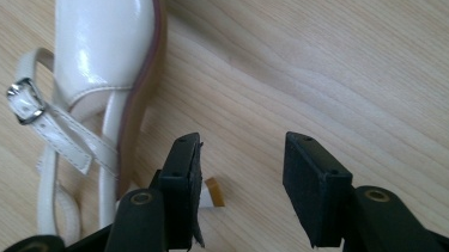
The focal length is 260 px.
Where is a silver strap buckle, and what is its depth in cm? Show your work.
Location: (28, 105)
Opposite edges: (15, 84), (36, 119)
Size in pixels = sqrt((36 - 15)^2 + (119 - 84)^2) = 41 px
Physical size: about 1.7 cm
Distance = focal length * physical size / size in pixels = 260 * 1.7 / 41 = 10.8 cm
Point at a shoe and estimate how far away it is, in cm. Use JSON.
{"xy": [105, 63], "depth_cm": 11.1}
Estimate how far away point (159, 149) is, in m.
0.173
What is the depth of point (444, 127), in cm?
16.1
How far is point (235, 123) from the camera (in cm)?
17.1
